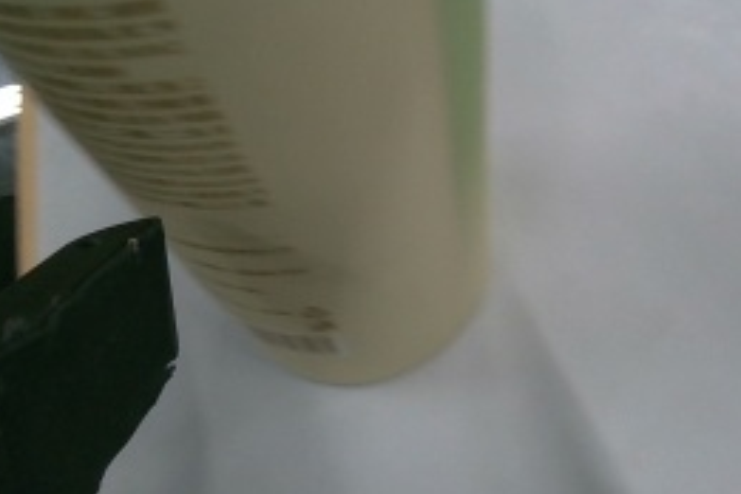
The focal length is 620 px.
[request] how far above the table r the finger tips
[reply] The drop is 7 cm.
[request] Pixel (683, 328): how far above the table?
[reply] Its height is 0 cm.
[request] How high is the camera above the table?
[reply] It's 17 cm up.
